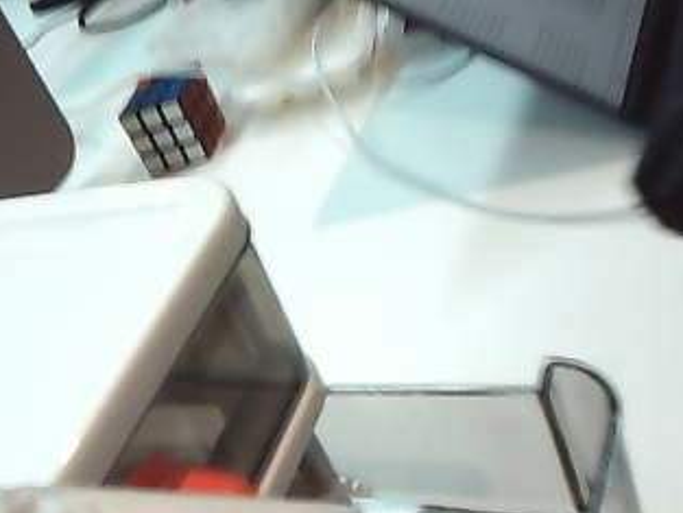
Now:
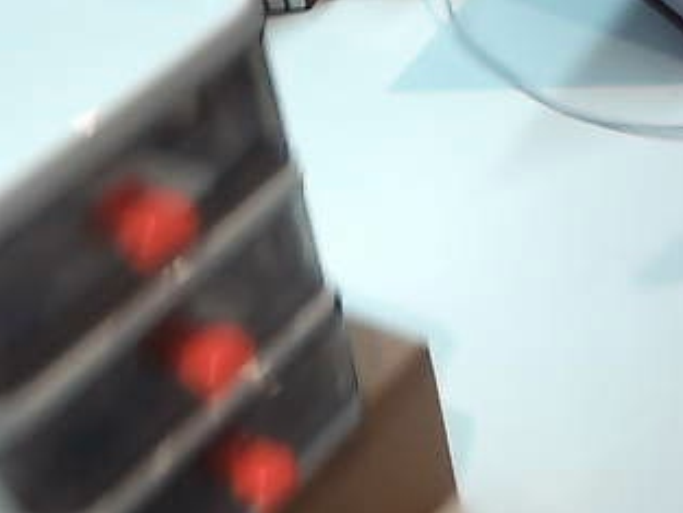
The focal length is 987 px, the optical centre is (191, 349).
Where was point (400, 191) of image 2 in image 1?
[357, 330]
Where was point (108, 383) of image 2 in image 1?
out of view
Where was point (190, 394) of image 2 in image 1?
out of view
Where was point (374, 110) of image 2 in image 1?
[305, 249]
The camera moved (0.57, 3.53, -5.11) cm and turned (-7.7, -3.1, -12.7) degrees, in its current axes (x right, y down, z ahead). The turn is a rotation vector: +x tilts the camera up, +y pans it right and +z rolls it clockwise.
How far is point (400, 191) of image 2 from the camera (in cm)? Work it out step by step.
In image 1: (357, 330)
Lens distortion: small
With the camera's turn undone = (357, 330) rotated by (7.7, 3.1, 12.7) degrees = (429, 240)
Parallax in y = 240 − 191 = 49 px
Pixels from centre = 240 − 349 = -109 px
Depth = (focal length × move down − pixels from centre × move ahead) ÷ parallax = (987 × 3.53 − (-109) × (-5.11)) ÷ 49 = (3484.11 − 556.99) ÷ 49 = 2927.12 ÷ 49 = 59.7 cm
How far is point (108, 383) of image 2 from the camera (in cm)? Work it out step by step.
In image 1: out of view, so can't triangulate
Depth ≈ 25.9 cm
